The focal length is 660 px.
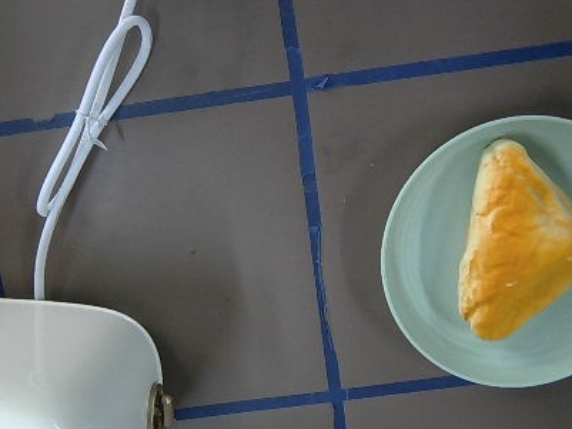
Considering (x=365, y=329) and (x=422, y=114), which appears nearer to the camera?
(x=422, y=114)

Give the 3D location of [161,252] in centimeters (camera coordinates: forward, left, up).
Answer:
(49.3, 9.2, -2.9)

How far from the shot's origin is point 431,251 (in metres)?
0.482

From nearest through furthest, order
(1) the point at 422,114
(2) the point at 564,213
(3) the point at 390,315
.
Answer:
1. (2) the point at 564,213
2. (1) the point at 422,114
3. (3) the point at 390,315

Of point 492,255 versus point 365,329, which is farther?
point 365,329

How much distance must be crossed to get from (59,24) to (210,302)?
8.87 inches

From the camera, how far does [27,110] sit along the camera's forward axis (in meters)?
0.475

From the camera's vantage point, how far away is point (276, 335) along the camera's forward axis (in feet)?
1.657

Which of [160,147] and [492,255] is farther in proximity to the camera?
[160,147]

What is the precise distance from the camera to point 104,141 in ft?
1.565

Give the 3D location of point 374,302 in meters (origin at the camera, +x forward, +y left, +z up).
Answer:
(0.498, -0.067, -0.067)

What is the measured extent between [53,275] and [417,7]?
1.075ft

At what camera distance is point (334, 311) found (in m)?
0.500

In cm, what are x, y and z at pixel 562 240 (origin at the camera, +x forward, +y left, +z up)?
(43.0, -18.2, -1.7)

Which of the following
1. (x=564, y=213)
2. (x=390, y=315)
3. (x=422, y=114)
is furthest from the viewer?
(x=390, y=315)

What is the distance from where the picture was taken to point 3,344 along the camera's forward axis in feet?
1.386

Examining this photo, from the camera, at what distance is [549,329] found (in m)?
0.488

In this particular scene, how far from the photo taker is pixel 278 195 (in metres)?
0.482

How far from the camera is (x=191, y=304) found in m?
0.501

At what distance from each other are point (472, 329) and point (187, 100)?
261 millimetres

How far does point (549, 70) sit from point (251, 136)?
21.3 centimetres

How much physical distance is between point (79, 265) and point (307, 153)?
191mm

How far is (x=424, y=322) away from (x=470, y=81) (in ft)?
0.582
